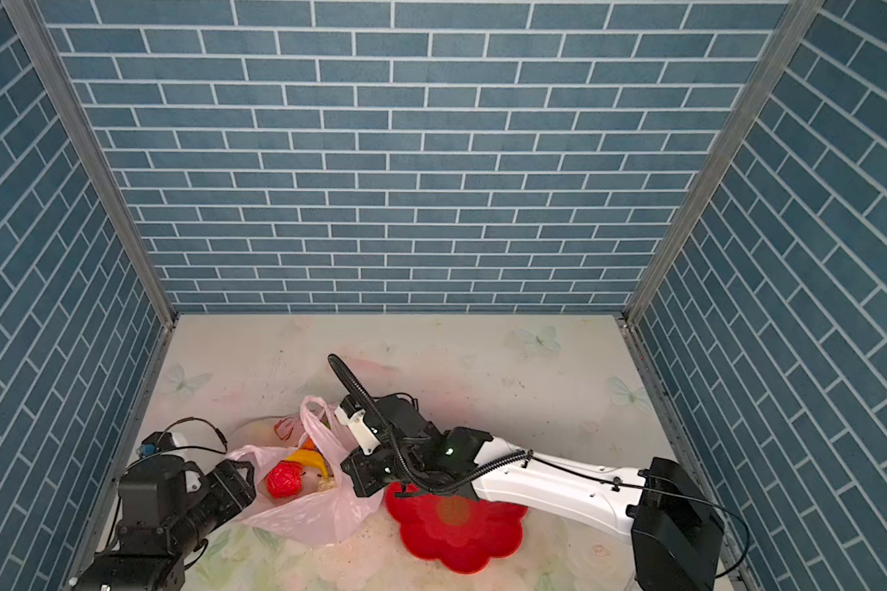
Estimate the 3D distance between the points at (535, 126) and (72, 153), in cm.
85.5
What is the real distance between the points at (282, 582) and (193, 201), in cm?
77.0
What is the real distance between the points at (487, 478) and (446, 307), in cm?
77.1
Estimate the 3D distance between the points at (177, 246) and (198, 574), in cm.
70.0
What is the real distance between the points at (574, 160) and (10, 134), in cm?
97.0
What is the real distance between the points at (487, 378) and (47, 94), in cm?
98.9
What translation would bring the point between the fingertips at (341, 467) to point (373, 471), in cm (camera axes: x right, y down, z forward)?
5.5, -1.6, -9.8
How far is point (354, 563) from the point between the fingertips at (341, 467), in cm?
18.4
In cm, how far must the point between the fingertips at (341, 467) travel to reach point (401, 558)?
20.5
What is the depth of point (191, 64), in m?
0.822
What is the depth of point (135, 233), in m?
1.066
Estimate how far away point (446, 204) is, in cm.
102.9
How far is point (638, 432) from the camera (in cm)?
103.9
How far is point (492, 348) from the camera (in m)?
1.177
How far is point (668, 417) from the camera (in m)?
1.100
